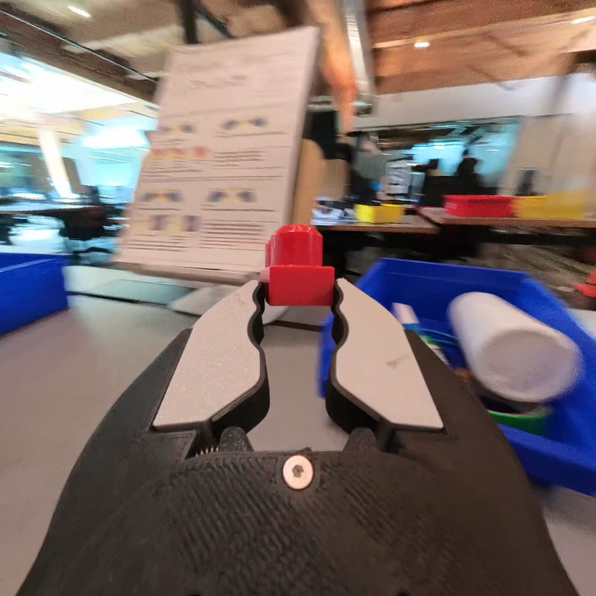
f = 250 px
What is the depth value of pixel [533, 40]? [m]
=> Maybe 4.28 metres.
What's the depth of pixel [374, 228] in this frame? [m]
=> About 1.46 metres.
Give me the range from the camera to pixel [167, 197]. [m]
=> Roughly 0.42 metres.
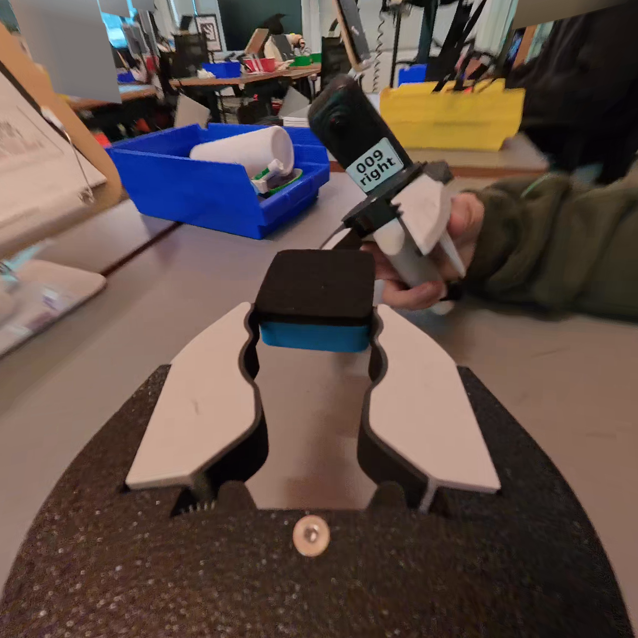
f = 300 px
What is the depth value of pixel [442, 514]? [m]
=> Maybe 0.06 metres.
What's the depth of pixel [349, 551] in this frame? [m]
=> About 0.05 metres.
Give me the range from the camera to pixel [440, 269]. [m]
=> Roughly 0.24 metres.
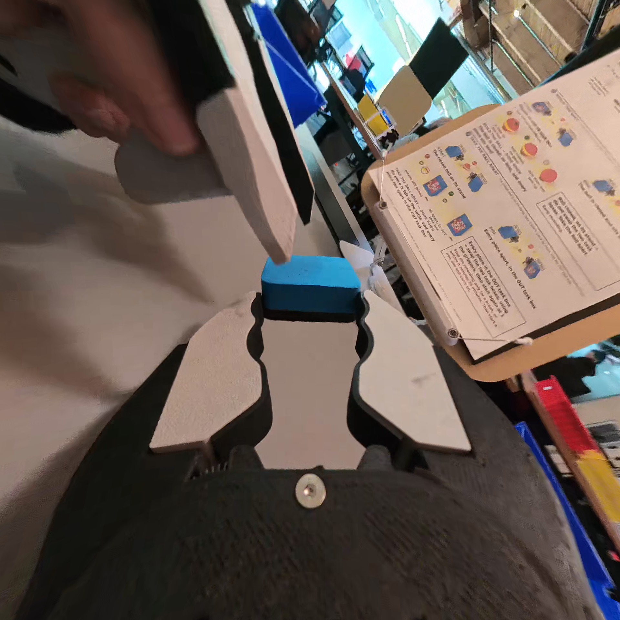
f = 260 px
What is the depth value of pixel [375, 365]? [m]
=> Maybe 0.08 metres.
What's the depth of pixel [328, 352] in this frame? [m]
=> About 0.29 metres.
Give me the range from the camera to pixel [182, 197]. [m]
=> Roughly 0.09 metres.
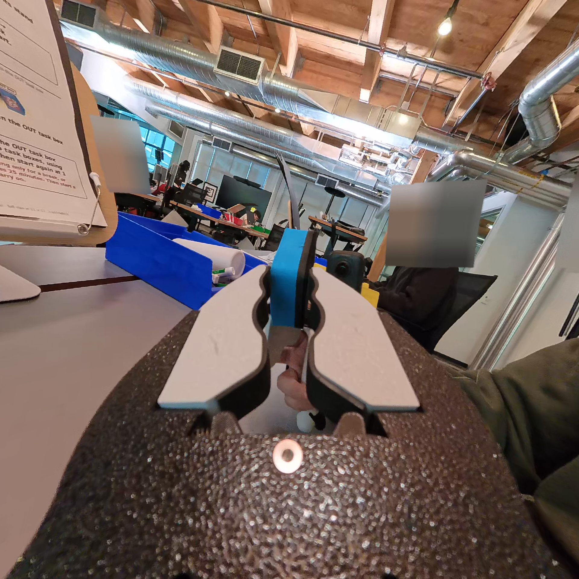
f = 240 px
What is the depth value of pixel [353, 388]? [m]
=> Maybe 0.07 metres.
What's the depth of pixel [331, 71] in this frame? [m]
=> About 3.70 metres.
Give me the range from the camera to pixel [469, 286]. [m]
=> Roughly 1.06 metres.
